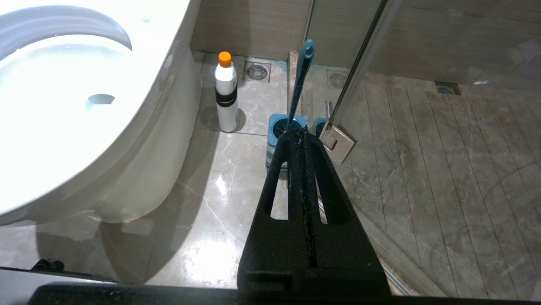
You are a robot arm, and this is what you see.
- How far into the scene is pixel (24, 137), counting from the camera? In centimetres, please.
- approximately 54.3 cm
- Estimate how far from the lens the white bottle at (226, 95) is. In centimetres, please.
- approximately 76.7 cm
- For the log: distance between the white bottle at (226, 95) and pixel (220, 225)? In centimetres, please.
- approximately 36.6 cm
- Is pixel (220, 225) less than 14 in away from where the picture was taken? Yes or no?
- no
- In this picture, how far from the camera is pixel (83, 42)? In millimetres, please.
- approximately 588 mm
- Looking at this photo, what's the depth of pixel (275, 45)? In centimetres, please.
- approximately 103.3 cm
